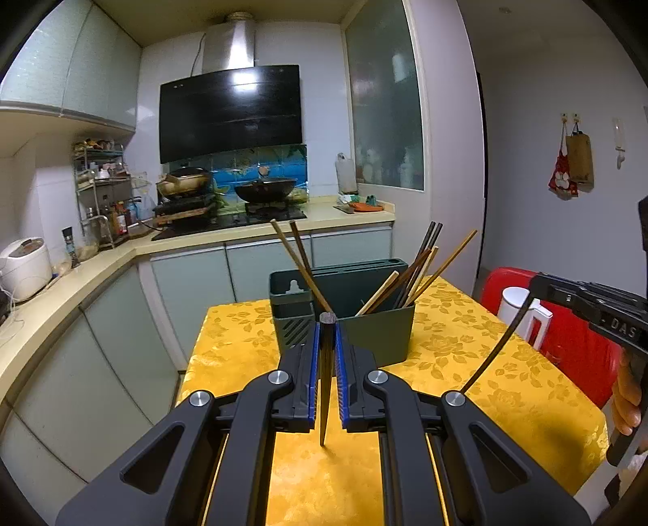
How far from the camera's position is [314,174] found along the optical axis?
4.898 ft

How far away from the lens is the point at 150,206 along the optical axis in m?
1.21

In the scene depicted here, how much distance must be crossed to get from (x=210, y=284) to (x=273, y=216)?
0.42 meters

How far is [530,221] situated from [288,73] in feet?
6.72

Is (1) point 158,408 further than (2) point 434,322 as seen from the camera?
Yes

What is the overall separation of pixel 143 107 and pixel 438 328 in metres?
1.90

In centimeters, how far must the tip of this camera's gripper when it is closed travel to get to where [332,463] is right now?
22.4

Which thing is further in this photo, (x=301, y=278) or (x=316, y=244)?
(x=316, y=244)

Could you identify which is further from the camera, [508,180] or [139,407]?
[508,180]

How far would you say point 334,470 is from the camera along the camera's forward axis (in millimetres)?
223

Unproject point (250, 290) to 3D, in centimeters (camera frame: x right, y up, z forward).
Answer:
(-32.1, -9.4, 106.8)

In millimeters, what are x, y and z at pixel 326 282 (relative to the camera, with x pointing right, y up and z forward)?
(5, -19, 359)

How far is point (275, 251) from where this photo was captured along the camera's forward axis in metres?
1.03

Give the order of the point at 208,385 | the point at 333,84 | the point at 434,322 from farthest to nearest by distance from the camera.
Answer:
the point at 333,84 → the point at 434,322 → the point at 208,385

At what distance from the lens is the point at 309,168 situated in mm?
1470

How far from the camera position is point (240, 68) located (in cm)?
102.4

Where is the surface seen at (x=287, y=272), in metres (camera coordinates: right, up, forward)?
(-0.054, -0.005, 0.380)

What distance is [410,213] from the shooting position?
960 mm

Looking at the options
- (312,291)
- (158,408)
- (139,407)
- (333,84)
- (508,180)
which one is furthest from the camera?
(508,180)

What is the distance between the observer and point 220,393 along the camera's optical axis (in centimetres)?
34.1

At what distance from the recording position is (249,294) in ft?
3.52

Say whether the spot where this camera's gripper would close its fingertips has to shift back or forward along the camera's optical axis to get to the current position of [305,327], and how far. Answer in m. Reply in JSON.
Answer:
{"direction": "forward", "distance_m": 0.202}

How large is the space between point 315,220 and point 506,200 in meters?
1.79

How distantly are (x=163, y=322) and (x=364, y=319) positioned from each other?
1.09 meters

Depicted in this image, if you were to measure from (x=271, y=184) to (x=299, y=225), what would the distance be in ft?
0.82

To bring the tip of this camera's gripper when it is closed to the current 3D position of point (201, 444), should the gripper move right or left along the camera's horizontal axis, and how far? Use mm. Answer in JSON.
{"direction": "left", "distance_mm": 30}

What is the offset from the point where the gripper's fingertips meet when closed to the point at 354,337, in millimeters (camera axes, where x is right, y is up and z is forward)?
(45, -65, 221)
